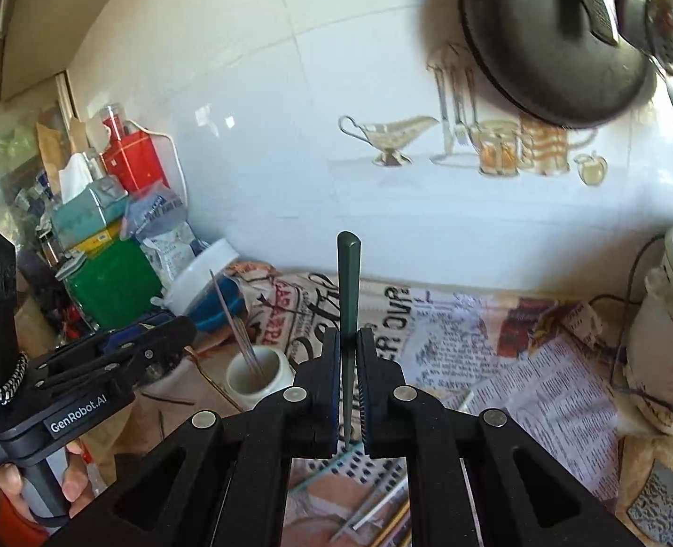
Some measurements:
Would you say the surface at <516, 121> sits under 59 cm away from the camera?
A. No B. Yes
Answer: B
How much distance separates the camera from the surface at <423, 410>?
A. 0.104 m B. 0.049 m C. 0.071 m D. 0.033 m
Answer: C
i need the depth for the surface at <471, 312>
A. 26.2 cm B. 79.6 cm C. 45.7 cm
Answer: C
